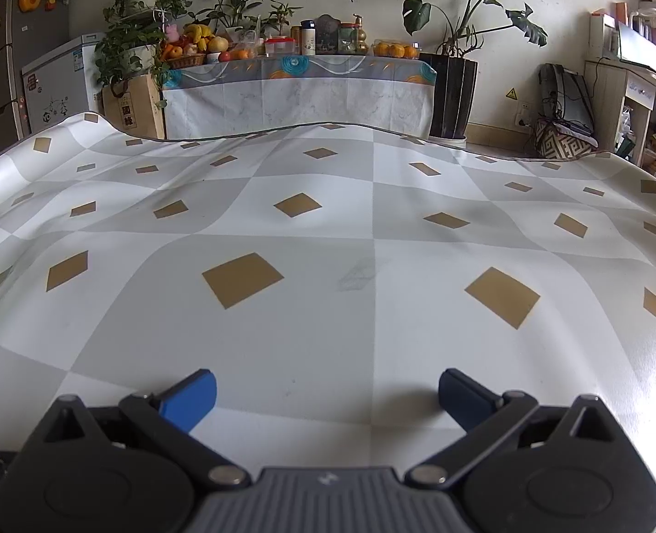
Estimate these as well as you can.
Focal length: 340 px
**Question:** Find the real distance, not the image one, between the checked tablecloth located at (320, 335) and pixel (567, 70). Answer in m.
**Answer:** 2.125

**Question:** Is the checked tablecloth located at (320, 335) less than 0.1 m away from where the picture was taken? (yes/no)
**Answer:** No.

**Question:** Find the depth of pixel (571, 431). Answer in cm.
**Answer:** 5.9

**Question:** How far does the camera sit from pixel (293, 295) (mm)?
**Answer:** 203

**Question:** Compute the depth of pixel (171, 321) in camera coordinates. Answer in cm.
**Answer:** 18.5

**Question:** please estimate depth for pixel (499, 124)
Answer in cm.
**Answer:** 165.3

